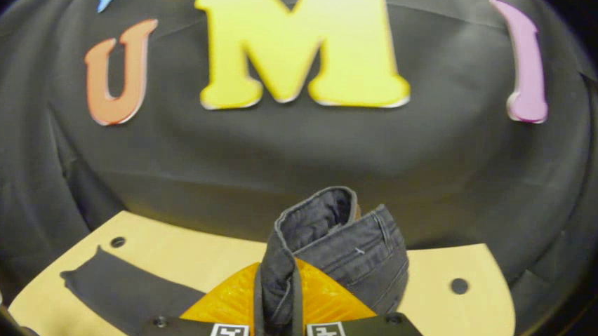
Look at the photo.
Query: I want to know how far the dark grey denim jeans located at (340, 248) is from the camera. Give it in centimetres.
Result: 12.7 centimetres
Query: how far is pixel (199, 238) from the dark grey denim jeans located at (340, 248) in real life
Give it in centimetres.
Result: 44.1 centimetres
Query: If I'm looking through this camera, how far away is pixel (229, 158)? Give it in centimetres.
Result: 39.0 centimetres
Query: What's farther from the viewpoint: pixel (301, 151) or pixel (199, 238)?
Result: pixel (199, 238)
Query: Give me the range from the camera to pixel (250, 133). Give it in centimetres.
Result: 36.6 centimetres
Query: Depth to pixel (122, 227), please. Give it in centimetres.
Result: 46.1 centimetres
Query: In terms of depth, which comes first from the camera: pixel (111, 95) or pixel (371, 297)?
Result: pixel (371, 297)
